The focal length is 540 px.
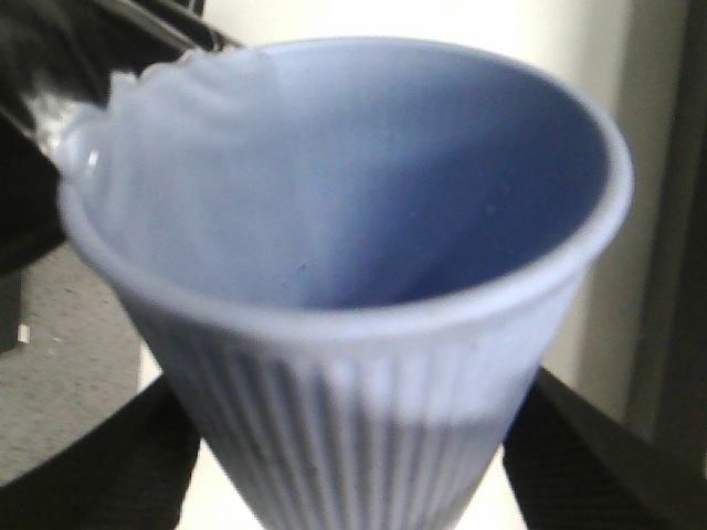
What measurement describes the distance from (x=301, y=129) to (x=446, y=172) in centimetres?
3.2

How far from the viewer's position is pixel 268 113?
0.357 feet

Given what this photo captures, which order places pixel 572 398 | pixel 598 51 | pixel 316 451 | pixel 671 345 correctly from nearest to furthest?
pixel 316 451 → pixel 572 398 → pixel 671 345 → pixel 598 51

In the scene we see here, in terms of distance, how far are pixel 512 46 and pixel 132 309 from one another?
30.3cm

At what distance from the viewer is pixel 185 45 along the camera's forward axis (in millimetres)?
137

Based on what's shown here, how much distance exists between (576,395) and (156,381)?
75mm

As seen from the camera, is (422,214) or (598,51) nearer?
(422,214)

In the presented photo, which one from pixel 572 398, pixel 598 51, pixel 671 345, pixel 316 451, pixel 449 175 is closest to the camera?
pixel 316 451

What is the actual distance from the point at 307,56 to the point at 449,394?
0.072 meters

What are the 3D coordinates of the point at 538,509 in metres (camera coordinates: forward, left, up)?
(0.098, -0.032, -0.046)

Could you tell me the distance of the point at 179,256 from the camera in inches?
3.93

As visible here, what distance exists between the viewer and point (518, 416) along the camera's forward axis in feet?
0.340

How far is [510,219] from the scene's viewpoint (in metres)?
0.103

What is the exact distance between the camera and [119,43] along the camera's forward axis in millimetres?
128

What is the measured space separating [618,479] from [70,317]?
31.9 cm

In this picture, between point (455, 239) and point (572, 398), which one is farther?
point (455, 239)

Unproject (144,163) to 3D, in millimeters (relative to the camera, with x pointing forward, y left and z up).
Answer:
(90, 35, 15)

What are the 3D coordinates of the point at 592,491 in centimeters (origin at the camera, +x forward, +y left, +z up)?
(8.1, -3.5, -3.5)

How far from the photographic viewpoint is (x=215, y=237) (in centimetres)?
10.9

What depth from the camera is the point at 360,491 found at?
0.262ft

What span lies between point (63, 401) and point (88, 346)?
0.035 meters

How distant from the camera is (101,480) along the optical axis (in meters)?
0.075

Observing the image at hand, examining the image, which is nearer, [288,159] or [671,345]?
[288,159]
